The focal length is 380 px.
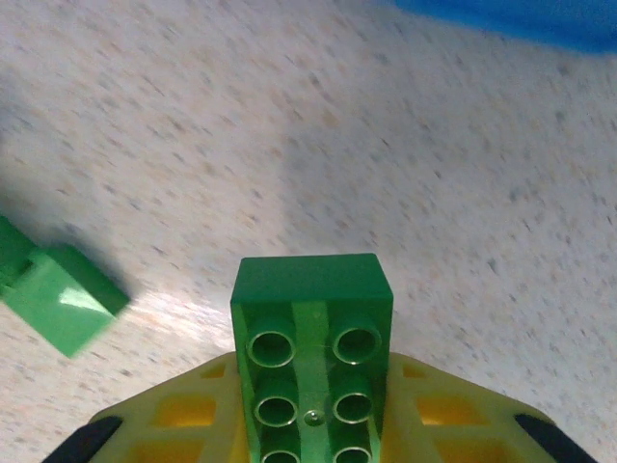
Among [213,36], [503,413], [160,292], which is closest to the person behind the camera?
[503,413]

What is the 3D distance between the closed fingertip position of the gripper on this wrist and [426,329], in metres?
0.102

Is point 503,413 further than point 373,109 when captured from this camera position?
No

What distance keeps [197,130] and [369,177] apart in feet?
0.245

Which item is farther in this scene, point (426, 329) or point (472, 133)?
point (426, 329)

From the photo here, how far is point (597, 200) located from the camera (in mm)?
164

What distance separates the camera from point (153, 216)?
164 mm

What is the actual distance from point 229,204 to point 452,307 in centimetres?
11.2

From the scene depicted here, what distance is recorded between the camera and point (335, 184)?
16.2 cm

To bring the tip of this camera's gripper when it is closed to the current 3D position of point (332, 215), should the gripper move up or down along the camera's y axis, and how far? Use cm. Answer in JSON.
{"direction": "up", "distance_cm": 4.3}

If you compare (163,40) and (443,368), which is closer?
(163,40)

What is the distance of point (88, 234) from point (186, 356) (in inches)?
2.83

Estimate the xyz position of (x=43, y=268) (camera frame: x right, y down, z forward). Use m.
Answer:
(-0.109, 0.014, 0.154)

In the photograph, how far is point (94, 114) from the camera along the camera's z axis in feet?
0.505

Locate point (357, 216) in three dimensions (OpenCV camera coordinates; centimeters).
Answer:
(2.1, -0.8, 16.5)

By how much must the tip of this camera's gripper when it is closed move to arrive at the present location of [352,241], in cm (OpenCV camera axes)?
(1.7, -3.2, 7.5)

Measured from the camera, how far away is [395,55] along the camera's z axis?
14.9cm

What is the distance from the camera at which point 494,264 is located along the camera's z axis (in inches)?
6.73

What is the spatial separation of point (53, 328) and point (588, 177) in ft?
0.785

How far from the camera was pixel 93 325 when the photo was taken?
160 mm

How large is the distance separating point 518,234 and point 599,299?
53 mm

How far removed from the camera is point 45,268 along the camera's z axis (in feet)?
0.504

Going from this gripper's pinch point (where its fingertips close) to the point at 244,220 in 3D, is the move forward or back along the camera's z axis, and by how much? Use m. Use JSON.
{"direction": "forward", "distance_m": 0.072}

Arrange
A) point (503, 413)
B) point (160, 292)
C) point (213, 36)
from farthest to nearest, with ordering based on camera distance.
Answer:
point (160, 292)
point (213, 36)
point (503, 413)

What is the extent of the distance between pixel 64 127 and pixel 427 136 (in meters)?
0.151

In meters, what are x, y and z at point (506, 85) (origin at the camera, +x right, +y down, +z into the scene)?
(0.080, -0.061, 0.152)

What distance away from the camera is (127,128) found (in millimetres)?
155
